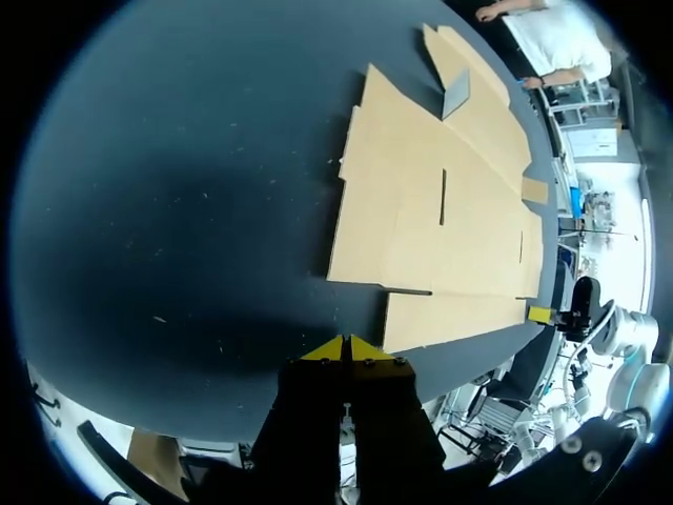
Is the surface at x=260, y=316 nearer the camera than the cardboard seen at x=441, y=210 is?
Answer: yes
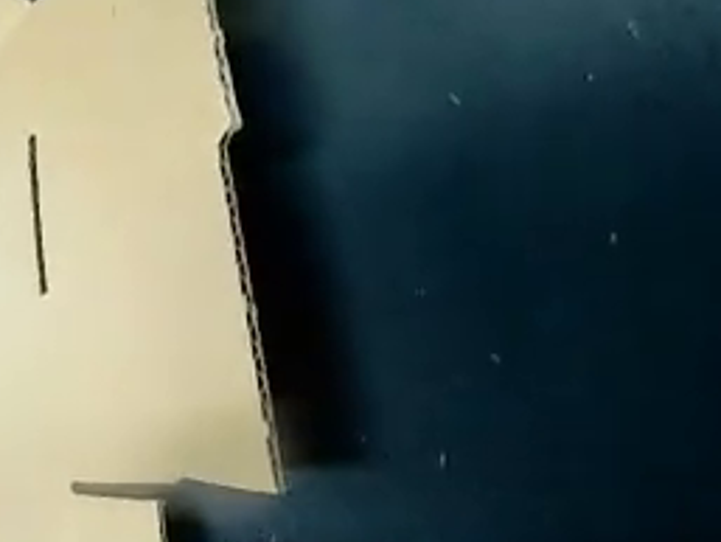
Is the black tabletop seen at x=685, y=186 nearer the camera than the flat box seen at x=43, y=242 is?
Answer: yes
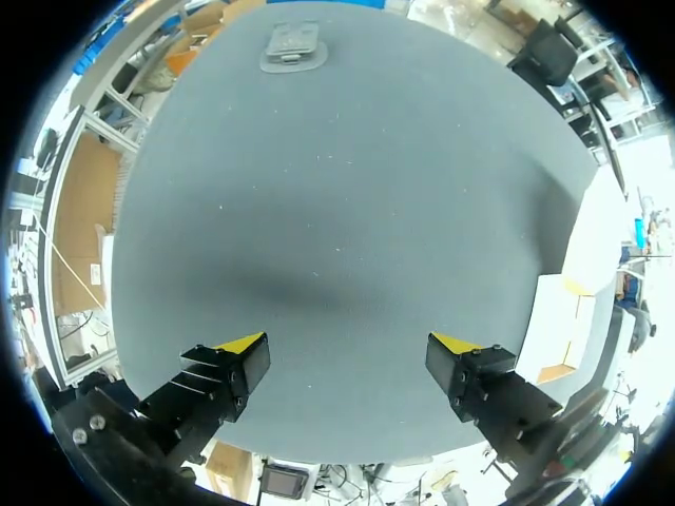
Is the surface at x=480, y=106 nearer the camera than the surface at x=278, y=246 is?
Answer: no
